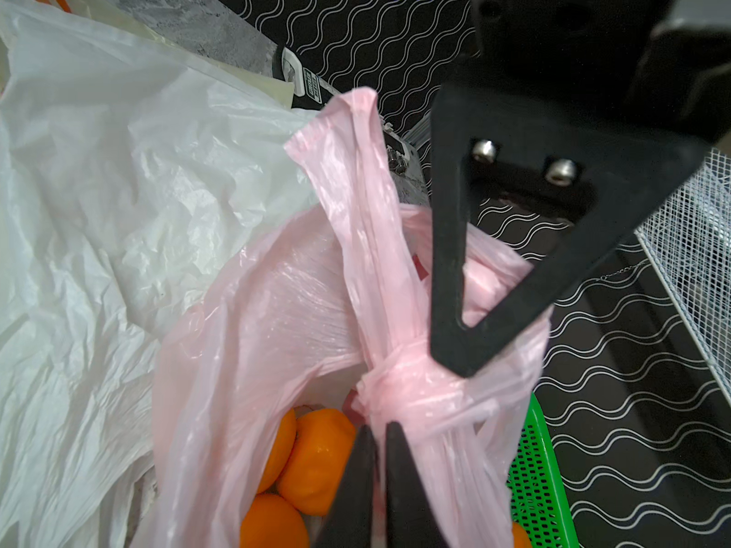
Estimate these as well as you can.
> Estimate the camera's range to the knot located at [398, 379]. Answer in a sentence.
It's roughly 10.1 centimeters from the lens.
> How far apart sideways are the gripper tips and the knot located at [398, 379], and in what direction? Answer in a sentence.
My estimate is 0.4 centimeters to the right.
